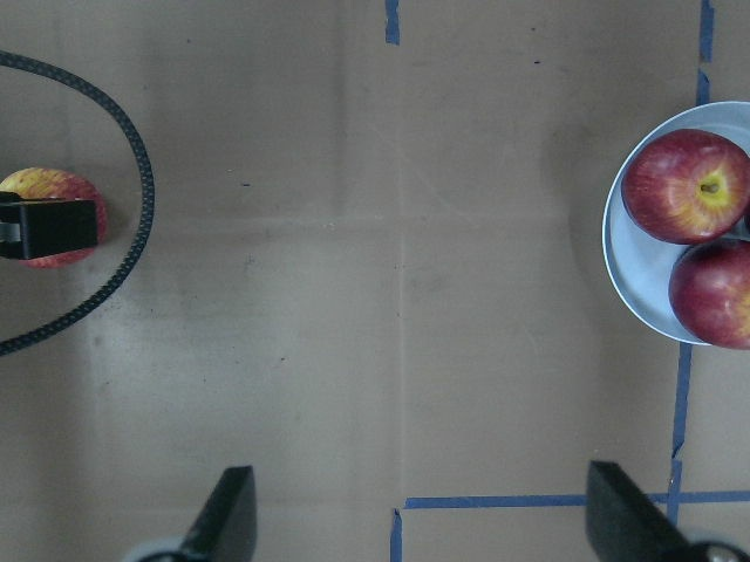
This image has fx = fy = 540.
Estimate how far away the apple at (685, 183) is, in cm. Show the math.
Actual span ≈ 7.7 cm
Edges: (685, 129), (685, 244)
Span in pixels = 244 − 129 = 115 px
Distance from the camera = focal length × actual span / span in pixels = 540 × 7.7 / 115 = 36.2 cm
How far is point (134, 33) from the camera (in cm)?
40.0
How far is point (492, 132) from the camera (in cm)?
41.5
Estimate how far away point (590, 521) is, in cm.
14.4
